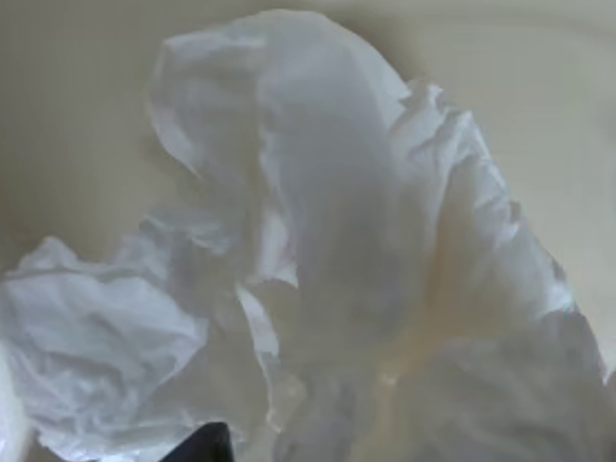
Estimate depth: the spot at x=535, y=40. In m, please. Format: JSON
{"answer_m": 0.106}

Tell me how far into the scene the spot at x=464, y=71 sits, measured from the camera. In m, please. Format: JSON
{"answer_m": 0.109}

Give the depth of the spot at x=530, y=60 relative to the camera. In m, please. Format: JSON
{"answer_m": 0.107}

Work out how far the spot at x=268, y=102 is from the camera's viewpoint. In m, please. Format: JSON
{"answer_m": 0.094}

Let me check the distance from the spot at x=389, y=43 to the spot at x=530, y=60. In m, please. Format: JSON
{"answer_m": 0.022}

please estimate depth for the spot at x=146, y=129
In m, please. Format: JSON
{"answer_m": 0.116}

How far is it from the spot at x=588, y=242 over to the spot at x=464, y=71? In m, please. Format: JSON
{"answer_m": 0.036}

